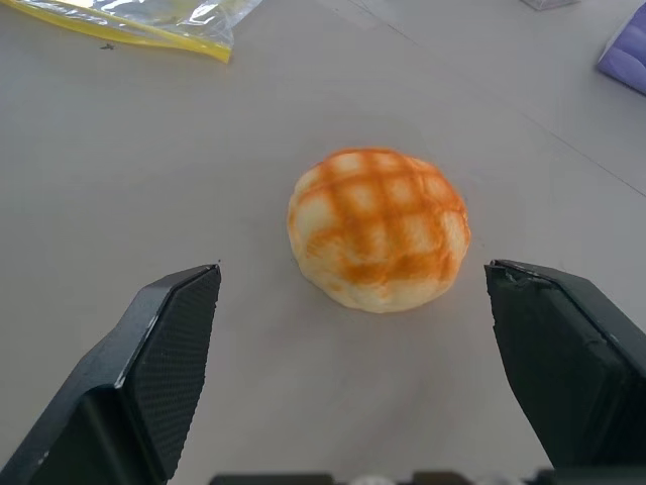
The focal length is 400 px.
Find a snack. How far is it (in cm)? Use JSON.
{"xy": [379, 227], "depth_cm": 16.9}
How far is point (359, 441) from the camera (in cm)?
15.9
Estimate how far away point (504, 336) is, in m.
0.091
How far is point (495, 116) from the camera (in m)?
0.313
